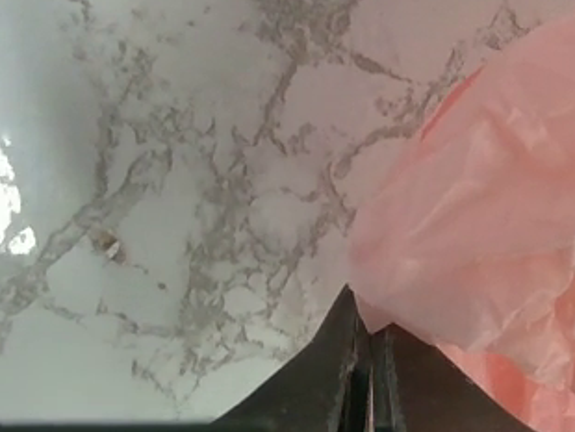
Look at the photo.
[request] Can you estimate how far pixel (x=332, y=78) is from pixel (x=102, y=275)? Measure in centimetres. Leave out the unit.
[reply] 6.3
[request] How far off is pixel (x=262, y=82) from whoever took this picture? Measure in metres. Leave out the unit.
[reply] 0.153
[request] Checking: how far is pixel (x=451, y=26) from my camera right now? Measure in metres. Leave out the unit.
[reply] 0.159
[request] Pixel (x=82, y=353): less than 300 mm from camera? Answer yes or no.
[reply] Yes
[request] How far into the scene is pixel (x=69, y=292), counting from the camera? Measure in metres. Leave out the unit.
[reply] 0.156
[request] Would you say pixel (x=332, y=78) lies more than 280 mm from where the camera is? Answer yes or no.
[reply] No
